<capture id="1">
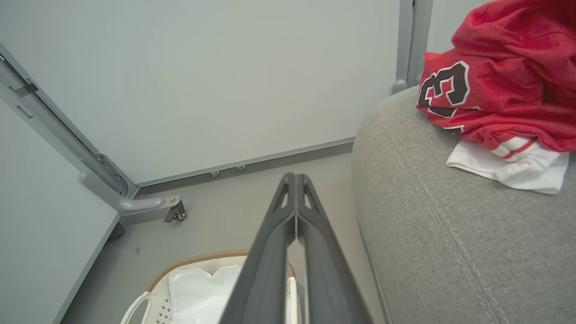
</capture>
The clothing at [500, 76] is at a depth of 0.176 m.
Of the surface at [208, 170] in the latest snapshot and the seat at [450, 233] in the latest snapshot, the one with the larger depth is the surface at [208, 170] in the latest snapshot.
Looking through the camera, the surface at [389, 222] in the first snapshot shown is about 0.262 m away.
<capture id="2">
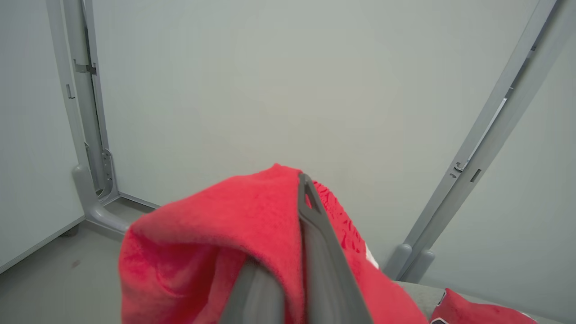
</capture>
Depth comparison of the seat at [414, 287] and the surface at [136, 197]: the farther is the surface at [136, 197].
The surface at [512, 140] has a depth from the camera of 0.466 m.
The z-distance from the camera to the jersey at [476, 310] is 0.234 m.
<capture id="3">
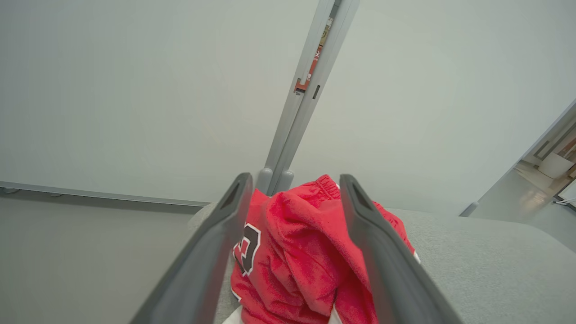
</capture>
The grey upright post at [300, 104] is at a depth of 0.564 m.
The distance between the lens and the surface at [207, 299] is 0.061 m.
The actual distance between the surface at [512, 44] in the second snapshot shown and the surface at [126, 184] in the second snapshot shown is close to 1.104 m.
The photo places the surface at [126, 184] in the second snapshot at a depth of 0.752 m.
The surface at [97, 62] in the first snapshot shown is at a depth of 0.541 m.
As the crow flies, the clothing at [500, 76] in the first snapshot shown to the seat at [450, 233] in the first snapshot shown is 0.141 m.
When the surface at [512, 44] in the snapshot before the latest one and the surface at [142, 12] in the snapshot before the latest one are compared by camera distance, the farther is the surface at [142, 12] in the snapshot before the latest one.
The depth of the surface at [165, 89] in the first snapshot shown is 0.597 m.
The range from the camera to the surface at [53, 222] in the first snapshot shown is 0.523 m.
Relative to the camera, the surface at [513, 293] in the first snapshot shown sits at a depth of 0.143 m.
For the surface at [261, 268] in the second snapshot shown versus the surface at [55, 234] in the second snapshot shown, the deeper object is the surface at [55, 234] in the second snapshot shown.
